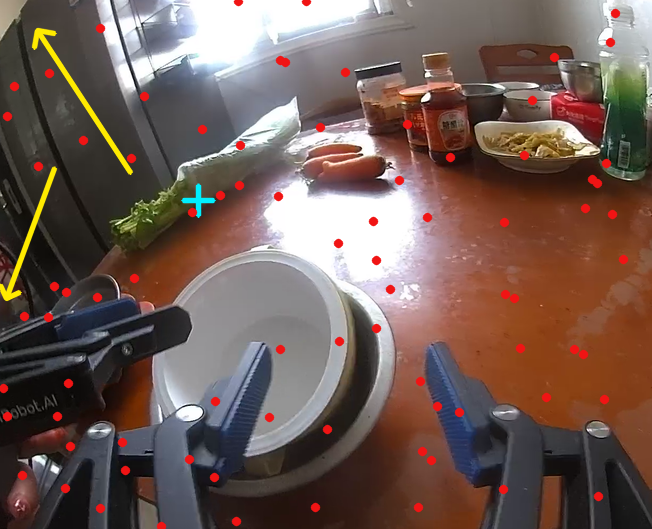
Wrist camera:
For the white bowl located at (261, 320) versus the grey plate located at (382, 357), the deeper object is the white bowl.
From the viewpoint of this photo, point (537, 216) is 27 cm away.
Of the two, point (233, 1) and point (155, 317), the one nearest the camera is point (155, 317).
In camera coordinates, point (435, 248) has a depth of 28 cm.
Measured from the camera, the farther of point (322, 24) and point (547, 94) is point (322, 24).
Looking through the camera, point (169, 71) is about 91 cm away.
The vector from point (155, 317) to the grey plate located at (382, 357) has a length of 10 cm.
